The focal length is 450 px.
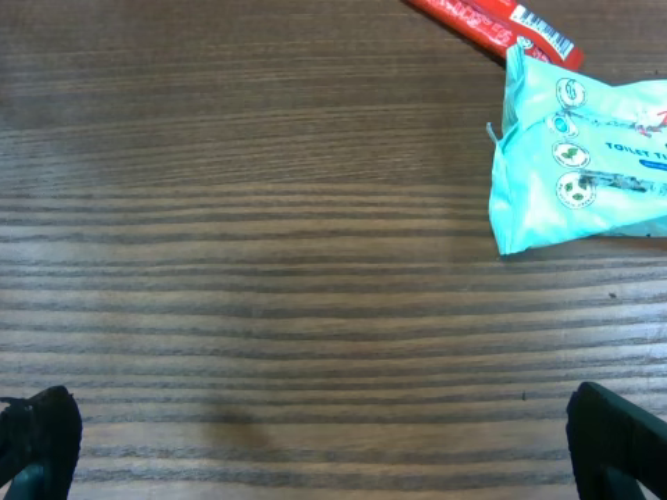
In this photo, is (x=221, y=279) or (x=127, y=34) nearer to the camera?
(x=221, y=279)

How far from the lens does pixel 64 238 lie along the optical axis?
0.17 meters

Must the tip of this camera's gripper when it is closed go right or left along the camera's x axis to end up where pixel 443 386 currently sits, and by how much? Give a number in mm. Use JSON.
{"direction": "right", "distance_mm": 42}

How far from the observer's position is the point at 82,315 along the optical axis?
164mm

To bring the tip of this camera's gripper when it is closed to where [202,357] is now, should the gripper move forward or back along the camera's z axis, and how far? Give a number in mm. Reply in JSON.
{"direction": "forward", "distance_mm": 69}

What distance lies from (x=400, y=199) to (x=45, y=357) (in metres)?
0.15

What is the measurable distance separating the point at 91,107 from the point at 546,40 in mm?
202

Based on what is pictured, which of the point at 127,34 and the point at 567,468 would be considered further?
the point at 127,34

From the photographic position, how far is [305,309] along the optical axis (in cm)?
17.2

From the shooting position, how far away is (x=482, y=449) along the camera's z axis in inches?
6.49

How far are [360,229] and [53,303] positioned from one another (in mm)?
118

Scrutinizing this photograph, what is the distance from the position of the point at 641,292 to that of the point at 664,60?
12.2 centimetres

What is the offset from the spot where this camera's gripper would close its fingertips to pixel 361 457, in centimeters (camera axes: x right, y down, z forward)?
(1.1, 4.0, 6.5)

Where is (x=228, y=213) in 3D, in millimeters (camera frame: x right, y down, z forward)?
(-41, -15, 179)

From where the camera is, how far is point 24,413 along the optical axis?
7.8 cm

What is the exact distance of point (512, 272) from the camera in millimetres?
184

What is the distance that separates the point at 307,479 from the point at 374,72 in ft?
0.55

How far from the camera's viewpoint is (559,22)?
0.725ft

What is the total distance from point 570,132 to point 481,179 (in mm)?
38

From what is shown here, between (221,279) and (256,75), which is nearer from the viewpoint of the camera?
(221,279)

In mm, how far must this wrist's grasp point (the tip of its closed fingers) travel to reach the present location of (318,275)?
84

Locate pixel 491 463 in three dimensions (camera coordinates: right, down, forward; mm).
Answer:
(58, 78, 164)

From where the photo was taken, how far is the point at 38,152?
0.18 meters

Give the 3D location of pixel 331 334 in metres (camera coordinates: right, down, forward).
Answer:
(-0.001, 0.032, 0.171)

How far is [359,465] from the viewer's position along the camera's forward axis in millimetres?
160
